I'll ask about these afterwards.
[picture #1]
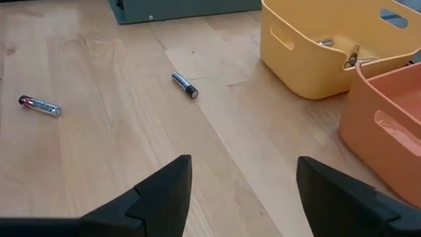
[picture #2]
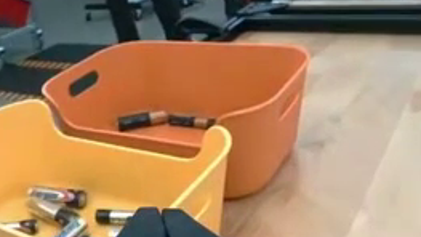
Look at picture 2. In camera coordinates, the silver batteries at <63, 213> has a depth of 369 millimetres.
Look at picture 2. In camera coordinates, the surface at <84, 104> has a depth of 481 millimetres.
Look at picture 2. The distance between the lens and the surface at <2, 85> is 3275 millimetres.
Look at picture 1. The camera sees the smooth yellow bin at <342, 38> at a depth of 415 millimetres.
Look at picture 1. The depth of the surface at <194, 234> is 195 millimetres.
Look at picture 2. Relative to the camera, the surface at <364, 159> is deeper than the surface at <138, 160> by 62 millimetres.
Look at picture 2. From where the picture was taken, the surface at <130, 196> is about 387 millimetres away.
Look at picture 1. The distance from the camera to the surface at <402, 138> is 203 millimetres.
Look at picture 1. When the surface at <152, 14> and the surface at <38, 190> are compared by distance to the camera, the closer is the surface at <38, 190>.
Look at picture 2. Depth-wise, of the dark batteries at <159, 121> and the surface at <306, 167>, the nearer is the surface at <306, 167>.
